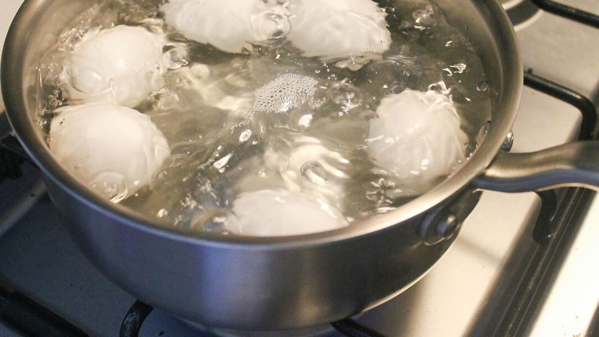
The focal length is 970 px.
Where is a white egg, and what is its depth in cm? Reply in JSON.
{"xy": [107, 147], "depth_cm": 40.8}
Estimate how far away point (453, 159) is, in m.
0.420
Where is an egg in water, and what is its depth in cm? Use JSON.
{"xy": [218, 14], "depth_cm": 47.3}
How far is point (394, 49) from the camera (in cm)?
48.1
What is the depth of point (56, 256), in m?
0.462
